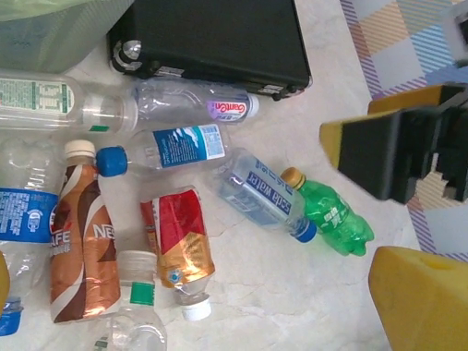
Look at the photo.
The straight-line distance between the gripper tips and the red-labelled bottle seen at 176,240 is 27.9 centimeters.
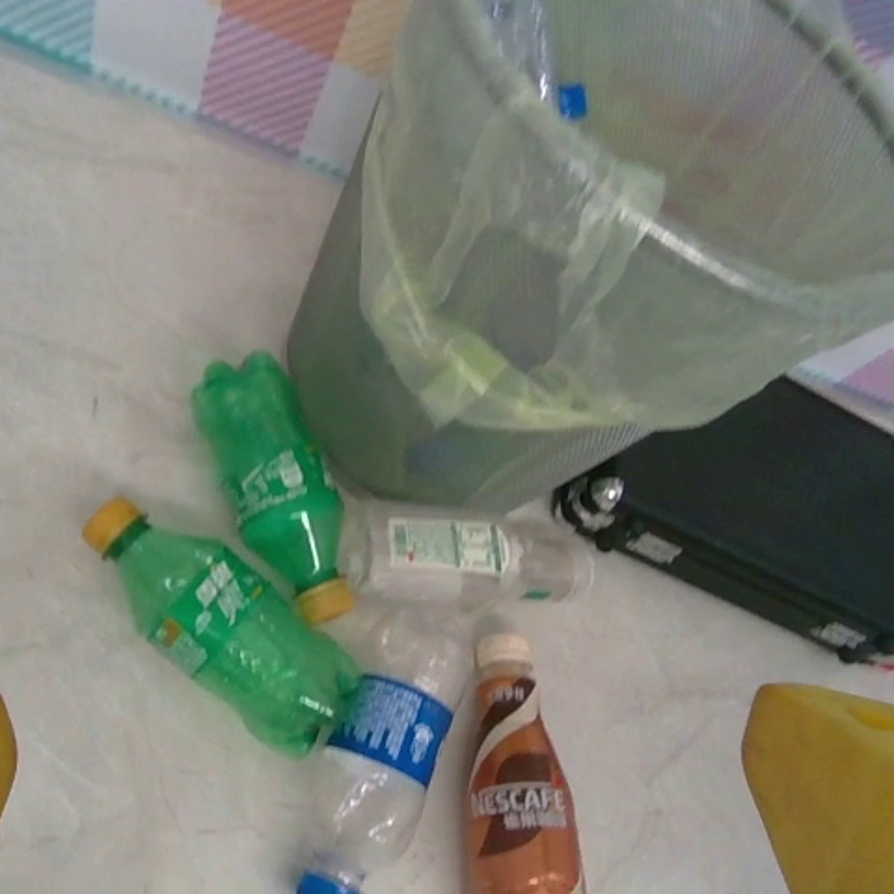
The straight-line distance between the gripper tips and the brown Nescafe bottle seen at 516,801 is 32.5 centimeters.
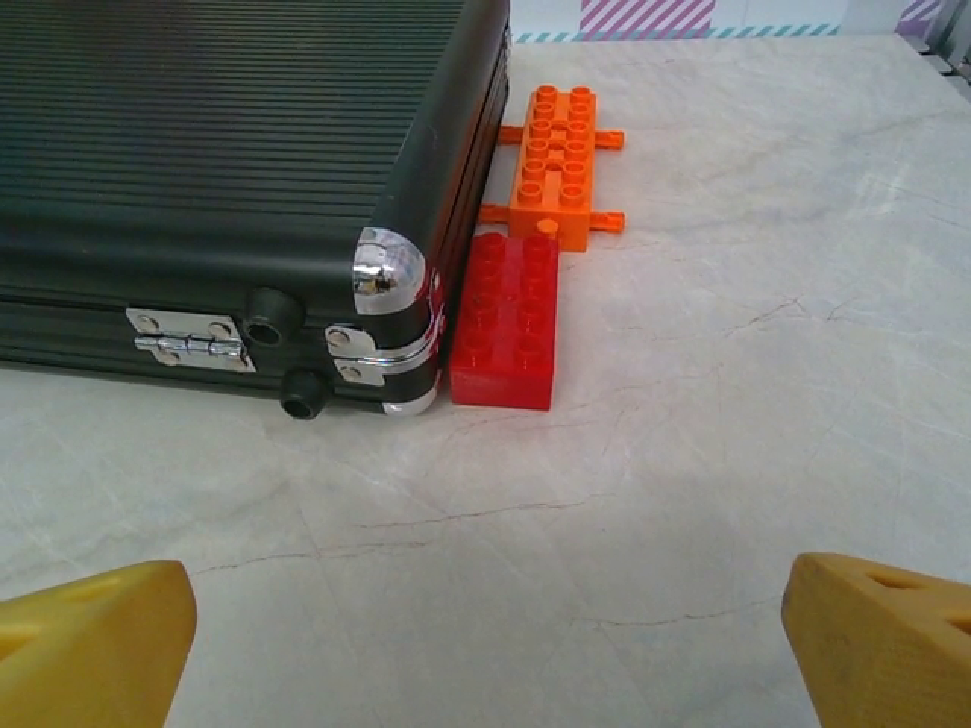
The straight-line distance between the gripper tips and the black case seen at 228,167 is 14.0 centimeters.
